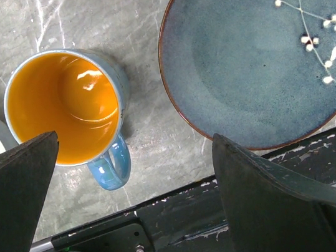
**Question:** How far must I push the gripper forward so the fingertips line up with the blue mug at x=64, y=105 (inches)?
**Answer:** 4.2 inches.

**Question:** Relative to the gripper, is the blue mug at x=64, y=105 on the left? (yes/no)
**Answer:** Yes.

